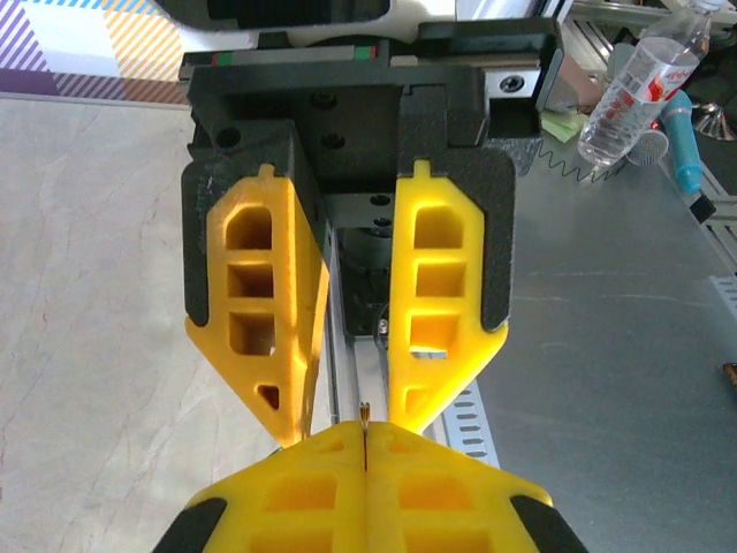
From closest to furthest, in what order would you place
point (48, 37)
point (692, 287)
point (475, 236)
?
point (475, 236) < point (692, 287) < point (48, 37)

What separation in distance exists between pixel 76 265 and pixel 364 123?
41.4 cm

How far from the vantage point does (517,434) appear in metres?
0.394

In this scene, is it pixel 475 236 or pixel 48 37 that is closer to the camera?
pixel 475 236

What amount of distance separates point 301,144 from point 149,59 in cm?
61.9

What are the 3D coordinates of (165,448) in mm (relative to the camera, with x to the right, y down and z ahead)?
(-152, 131, 346)

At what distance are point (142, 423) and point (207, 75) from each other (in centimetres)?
32.5

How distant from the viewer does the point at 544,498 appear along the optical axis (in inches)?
2.51

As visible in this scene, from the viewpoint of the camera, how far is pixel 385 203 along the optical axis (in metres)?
0.148

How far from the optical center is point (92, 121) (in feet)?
1.773

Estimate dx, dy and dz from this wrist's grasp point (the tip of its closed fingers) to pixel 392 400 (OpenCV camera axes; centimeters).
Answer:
(0.6, -0.8, 0.7)

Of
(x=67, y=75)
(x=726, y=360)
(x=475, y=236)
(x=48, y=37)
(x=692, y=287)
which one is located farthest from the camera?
(x=67, y=75)

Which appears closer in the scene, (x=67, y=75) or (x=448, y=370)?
(x=448, y=370)

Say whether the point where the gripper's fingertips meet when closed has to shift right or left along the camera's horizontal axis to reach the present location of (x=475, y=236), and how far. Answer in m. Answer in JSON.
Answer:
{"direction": "right", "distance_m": 0.024}

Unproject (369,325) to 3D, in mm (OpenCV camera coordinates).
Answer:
(7, 45, 431)

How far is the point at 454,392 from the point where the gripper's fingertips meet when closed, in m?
0.024

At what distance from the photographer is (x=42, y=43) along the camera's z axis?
1.888ft

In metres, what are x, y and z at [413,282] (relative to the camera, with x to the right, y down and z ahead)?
(0.011, 0.001, 0.099)

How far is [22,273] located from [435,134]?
454 millimetres

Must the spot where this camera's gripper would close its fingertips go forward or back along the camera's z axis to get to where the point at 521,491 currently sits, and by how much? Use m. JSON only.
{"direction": "back", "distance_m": 0.028}

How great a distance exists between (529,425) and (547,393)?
4.0cm

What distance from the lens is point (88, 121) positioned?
0.539 metres

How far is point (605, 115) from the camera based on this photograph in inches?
23.51

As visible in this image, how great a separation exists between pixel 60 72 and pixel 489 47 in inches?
27.56

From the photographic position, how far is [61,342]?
1.247 ft

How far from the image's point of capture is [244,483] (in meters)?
0.068

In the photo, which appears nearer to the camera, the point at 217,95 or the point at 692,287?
the point at 217,95
